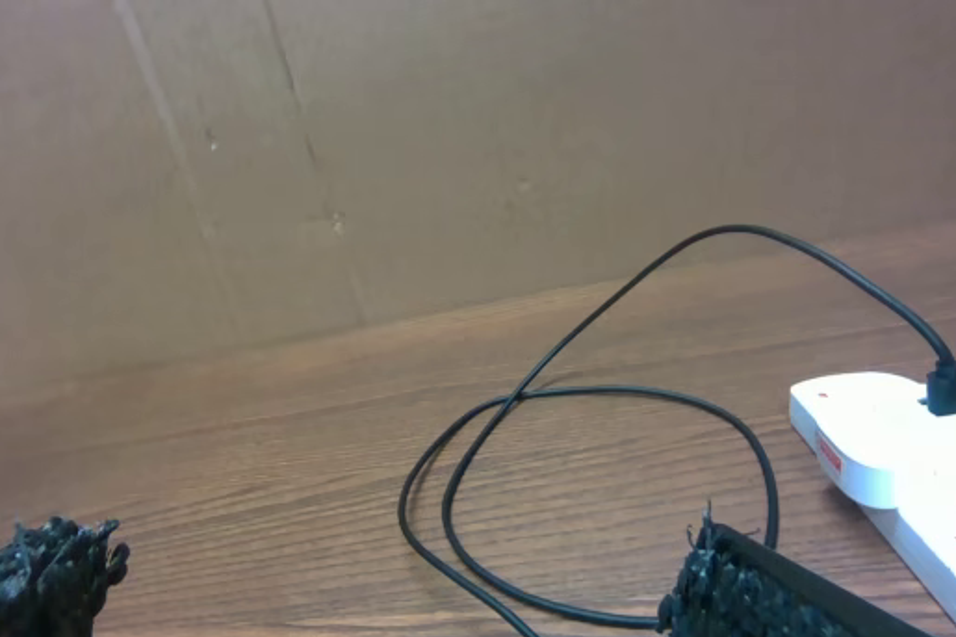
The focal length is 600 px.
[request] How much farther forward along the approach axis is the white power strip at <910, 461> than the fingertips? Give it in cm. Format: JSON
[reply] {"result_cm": 14.0}
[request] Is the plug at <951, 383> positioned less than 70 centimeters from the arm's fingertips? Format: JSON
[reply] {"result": true}
